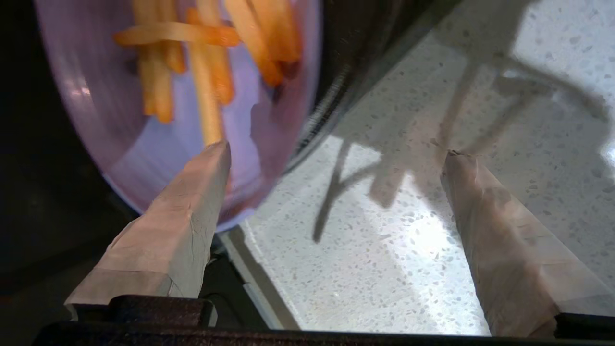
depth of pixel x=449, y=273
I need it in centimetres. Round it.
19 cm or so.

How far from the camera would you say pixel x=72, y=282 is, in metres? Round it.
Looks like 0.19 m.

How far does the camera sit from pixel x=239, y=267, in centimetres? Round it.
That's 28 cm.

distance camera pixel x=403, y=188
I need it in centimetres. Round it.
Maybe 19 cm.

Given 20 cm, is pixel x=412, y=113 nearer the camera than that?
Yes

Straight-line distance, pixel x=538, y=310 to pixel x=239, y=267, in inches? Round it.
Roughly 10 in.

